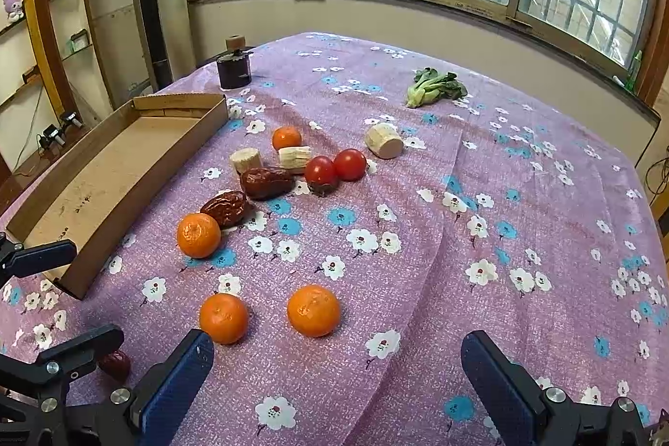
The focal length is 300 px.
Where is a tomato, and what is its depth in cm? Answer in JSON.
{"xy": [350, 162], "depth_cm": 27.4}
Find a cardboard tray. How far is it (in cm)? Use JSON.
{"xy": [108, 177], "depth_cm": 29.4}
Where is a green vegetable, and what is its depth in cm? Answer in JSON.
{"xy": [431, 85], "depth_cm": 40.7}
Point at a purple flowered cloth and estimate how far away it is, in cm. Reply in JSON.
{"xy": [506, 223], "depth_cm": 26.5}
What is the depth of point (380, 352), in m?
0.186
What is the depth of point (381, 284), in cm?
22.2
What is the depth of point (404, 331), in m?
0.195
